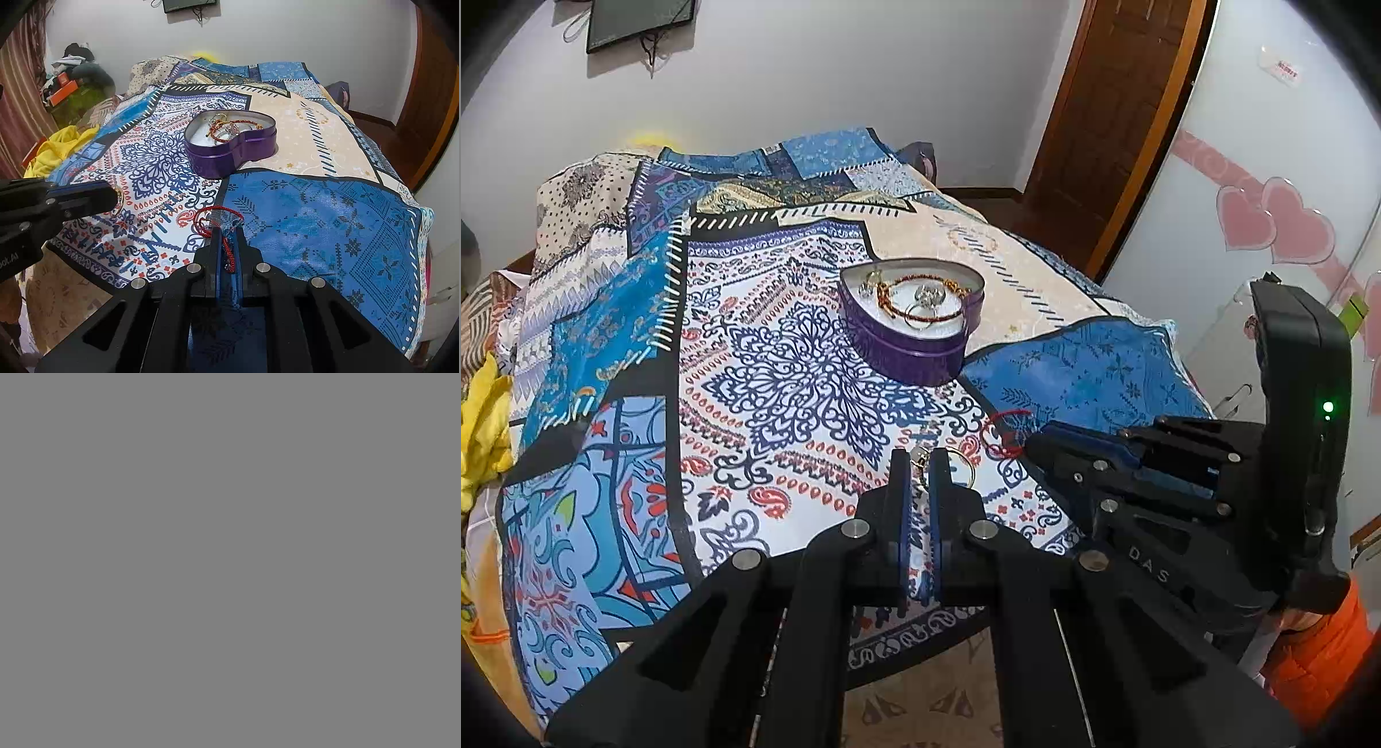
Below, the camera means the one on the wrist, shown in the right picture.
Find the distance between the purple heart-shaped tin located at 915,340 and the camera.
about 0.189 m
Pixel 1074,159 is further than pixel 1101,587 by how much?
about 1.539 m
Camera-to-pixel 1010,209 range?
about 1.971 m
